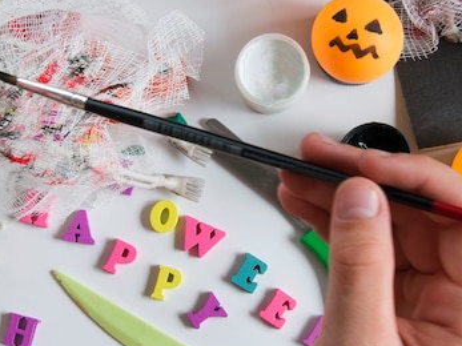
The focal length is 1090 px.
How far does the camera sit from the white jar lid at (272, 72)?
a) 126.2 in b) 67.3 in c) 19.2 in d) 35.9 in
c

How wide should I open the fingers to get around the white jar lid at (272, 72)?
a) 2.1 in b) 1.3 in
b

